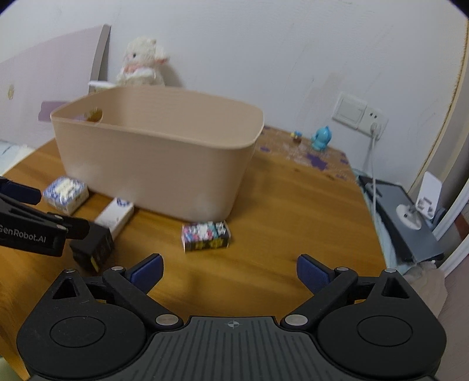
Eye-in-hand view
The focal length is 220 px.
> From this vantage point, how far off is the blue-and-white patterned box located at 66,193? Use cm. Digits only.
23.3
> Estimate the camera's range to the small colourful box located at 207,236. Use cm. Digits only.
23.3
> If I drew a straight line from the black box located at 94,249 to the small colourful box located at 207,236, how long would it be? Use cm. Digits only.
12.1
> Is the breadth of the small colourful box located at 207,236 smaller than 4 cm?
Yep.
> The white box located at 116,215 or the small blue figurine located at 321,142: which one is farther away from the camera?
small blue figurine
